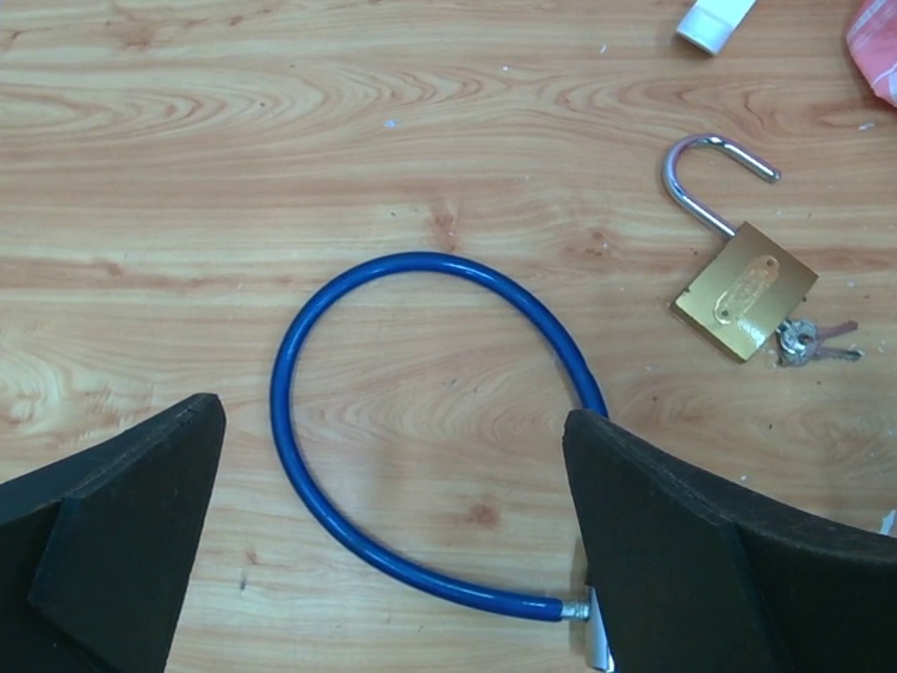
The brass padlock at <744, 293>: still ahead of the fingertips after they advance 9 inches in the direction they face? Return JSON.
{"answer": false}
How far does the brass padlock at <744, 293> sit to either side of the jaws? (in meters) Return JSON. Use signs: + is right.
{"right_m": 0.191}
